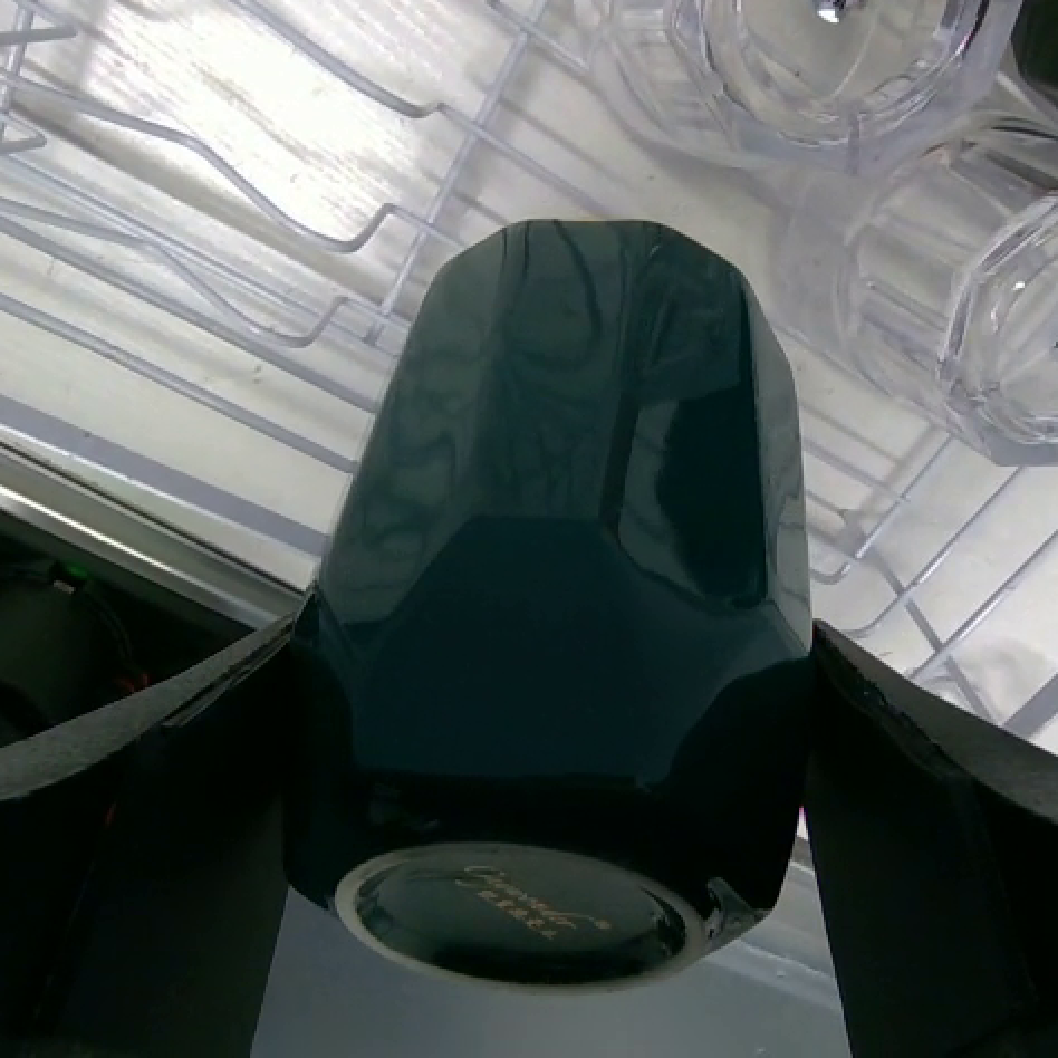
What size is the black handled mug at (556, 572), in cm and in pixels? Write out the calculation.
True size ~ 12.1 cm
Edge pixels: (540, 986), (571, 223)
Size in the image = sqrt((571 - 540)**2 + (986 - 223)**2) = 764 px
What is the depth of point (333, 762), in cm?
9.8
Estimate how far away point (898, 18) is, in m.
0.158
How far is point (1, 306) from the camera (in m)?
0.281
